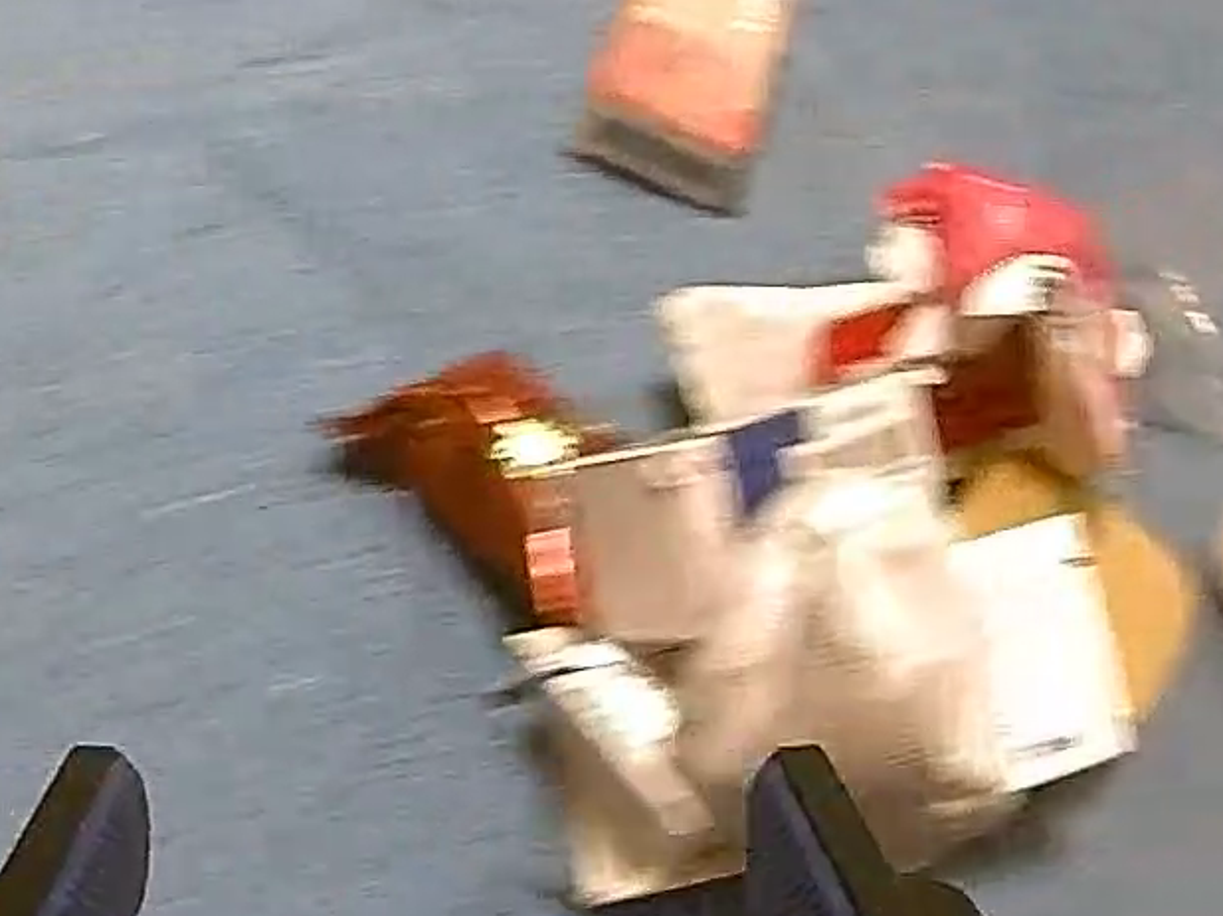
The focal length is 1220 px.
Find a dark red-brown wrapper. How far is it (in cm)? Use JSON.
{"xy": [477, 442], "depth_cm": 24.4}
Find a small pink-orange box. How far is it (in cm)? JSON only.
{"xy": [687, 66], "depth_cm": 34.5}
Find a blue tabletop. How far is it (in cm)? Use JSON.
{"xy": [103, 244], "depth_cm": 29.6}
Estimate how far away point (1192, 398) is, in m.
0.333
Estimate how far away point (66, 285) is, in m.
0.287
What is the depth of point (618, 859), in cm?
21.3
